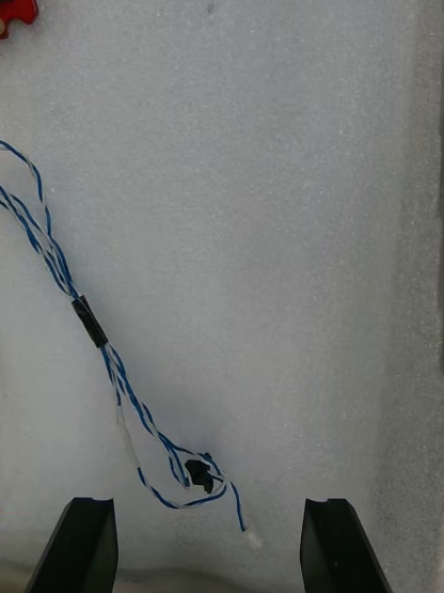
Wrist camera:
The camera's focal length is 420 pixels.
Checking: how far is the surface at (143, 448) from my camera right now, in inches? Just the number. 6.5
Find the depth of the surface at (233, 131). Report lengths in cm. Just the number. 14.4
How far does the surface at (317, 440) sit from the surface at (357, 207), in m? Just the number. 0.088
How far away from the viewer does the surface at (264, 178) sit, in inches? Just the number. 5.8
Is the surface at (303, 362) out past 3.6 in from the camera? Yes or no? Yes
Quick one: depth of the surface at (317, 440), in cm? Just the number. 16.2
